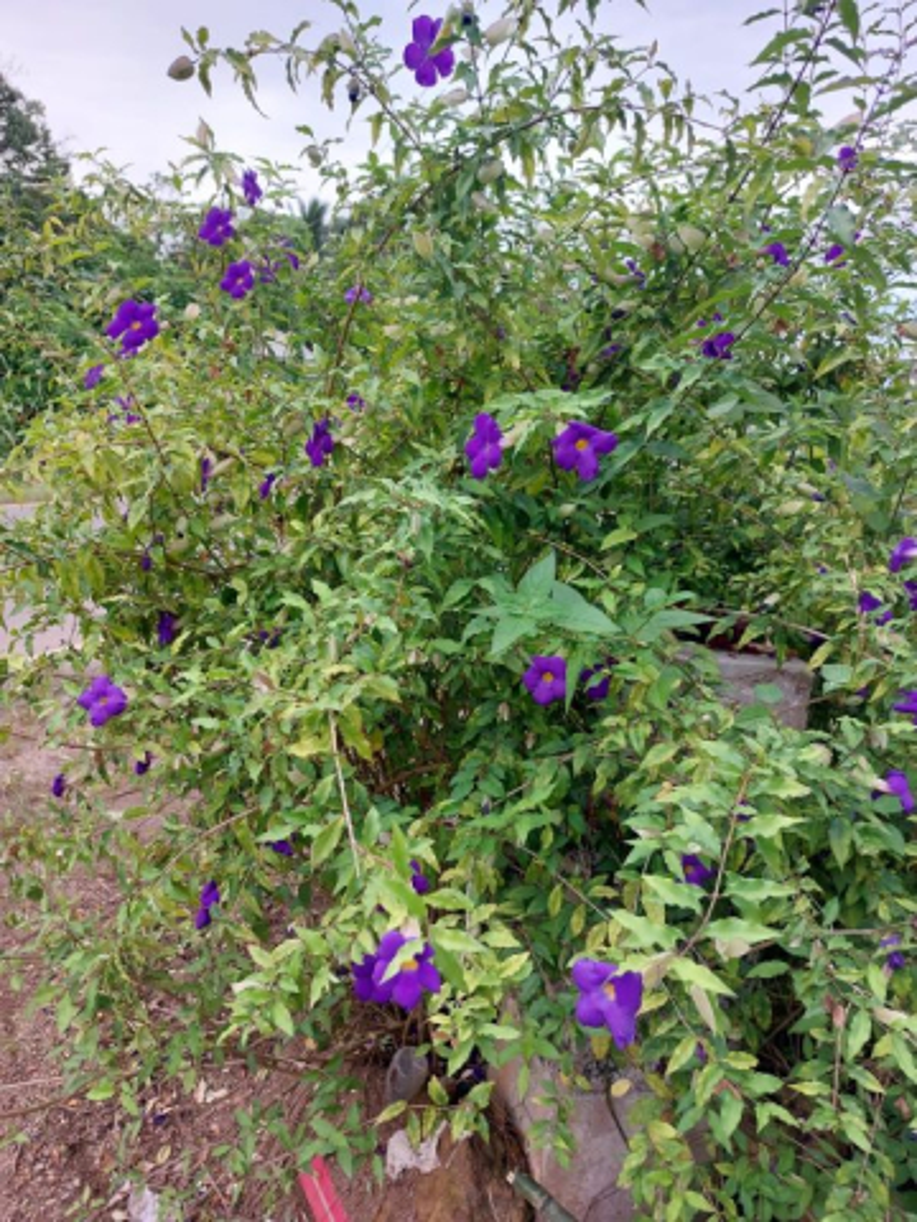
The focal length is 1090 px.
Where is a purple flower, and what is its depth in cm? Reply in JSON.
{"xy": [607, 999], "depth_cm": 63.4}
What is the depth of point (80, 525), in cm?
93.6
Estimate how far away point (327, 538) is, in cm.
90.2
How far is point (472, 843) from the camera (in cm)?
82.2
